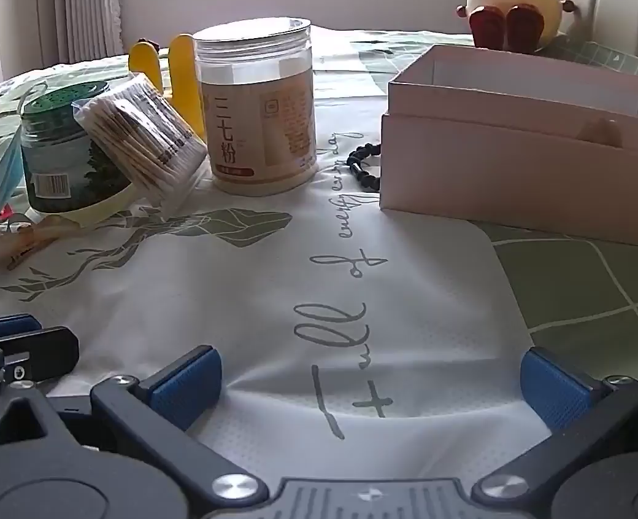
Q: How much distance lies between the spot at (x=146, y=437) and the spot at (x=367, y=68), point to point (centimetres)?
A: approx. 65.4 cm
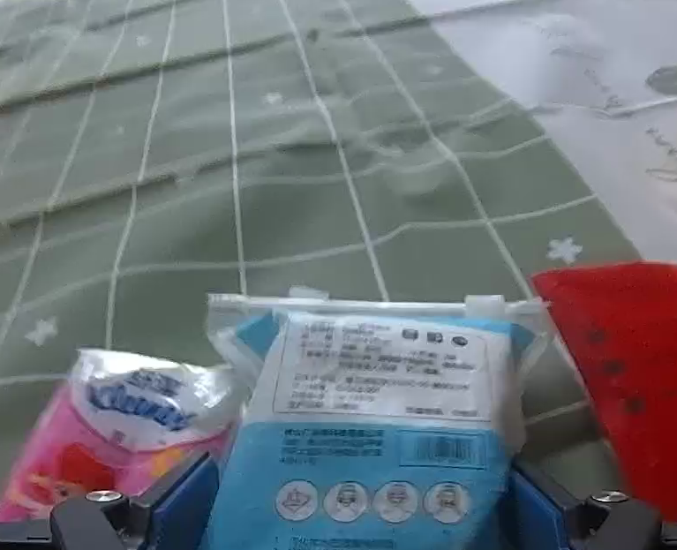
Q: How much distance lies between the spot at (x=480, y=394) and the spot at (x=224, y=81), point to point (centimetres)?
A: approx. 33.5 cm
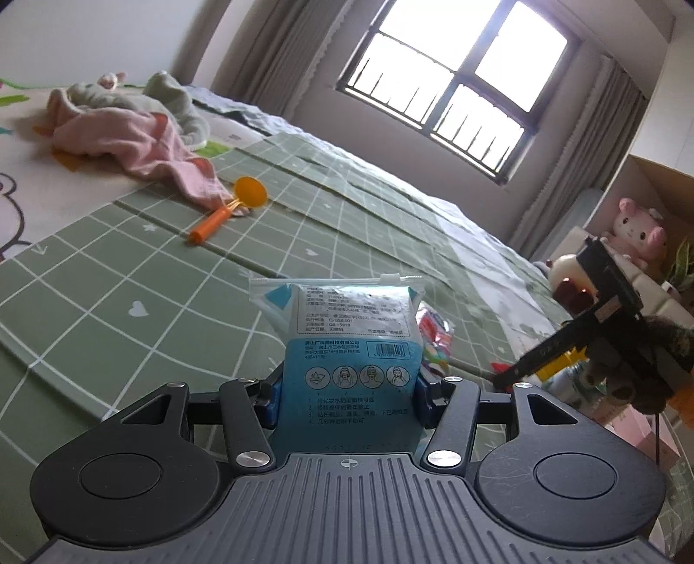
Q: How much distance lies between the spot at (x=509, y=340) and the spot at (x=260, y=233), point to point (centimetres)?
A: approx. 40.7 cm
